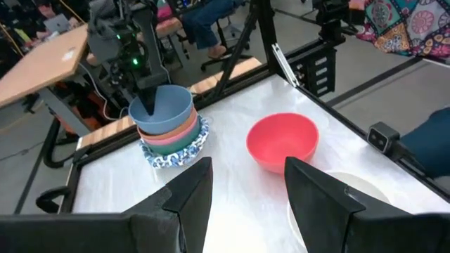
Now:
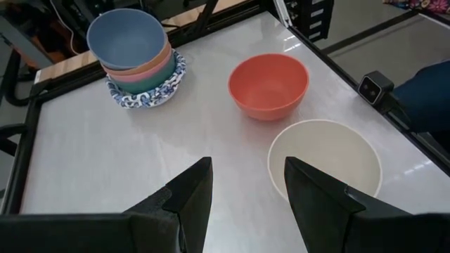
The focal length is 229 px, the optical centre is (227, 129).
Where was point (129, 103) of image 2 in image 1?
[161, 164]
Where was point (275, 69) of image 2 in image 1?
[288, 126]
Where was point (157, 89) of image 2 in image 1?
[185, 150]
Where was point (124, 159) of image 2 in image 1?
hidden
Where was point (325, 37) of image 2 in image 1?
[333, 90]
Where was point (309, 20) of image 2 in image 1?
[315, 78]
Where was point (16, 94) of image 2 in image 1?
[53, 157]
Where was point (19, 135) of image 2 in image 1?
[62, 196]
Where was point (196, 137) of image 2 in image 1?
[220, 192]
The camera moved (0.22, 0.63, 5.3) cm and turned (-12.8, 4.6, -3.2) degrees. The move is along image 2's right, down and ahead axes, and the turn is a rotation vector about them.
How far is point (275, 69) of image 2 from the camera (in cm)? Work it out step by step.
Same point in image 1: (288, 126)
Lens distortion: small
Without the rotation = (288, 126) rotated by (12.8, -4.6, 3.2) degrees = (271, 77)
Parallax in y = 77 - 69 = 8 px, too small to triangulate
Depth ~ 48.8 cm
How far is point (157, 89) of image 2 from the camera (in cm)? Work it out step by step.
Same point in image 1: (185, 150)
Lens distortion: small
Without the rotation = (185, 150) rotated by (12.8, -4.6, 3.2) degrees = (166, 96)
Parallax in x = 166 - 157 = 9 px, too small to triangulate
Depth ~ 48.6 cm
